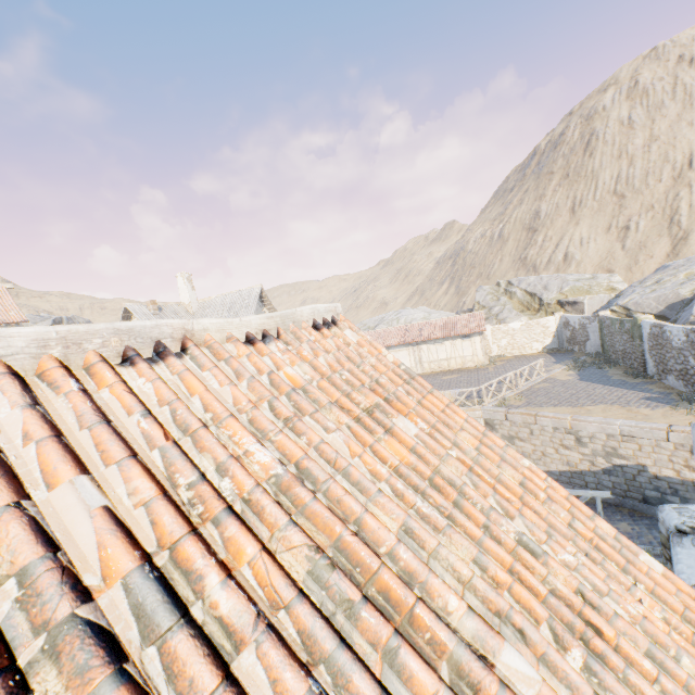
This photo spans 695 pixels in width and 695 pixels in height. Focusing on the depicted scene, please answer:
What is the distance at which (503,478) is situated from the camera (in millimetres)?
2887

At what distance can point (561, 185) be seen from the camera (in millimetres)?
64375

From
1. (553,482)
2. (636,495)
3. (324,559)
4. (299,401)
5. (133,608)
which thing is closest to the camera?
(133,608)

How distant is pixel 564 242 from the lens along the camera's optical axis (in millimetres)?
53781

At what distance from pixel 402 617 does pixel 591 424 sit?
1590 cm

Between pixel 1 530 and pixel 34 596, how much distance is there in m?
0.24

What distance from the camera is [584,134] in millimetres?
68062

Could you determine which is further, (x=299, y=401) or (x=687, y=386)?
(x=687, y=386)

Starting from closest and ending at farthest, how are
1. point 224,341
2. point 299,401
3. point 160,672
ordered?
point 160,672 < point 299,401 < point 224,341

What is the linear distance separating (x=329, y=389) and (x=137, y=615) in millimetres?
1741

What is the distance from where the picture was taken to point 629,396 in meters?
16.1

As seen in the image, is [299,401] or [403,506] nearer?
[403,506]

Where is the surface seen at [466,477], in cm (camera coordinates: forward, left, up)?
(263, -90, -98)

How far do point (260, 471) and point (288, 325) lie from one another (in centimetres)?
168

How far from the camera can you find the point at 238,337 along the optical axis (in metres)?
2.71

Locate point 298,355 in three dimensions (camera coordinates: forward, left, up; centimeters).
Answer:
(296, 42, -7)

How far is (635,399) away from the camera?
15.7 m

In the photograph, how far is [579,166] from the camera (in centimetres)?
6344

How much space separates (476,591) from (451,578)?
0.45 feet

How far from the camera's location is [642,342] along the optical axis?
18.6 metres

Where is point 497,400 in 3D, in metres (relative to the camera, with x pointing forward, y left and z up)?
(19.25, -8.33, -2.92)

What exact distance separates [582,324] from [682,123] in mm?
54088

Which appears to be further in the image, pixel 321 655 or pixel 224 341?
pixel 224 341
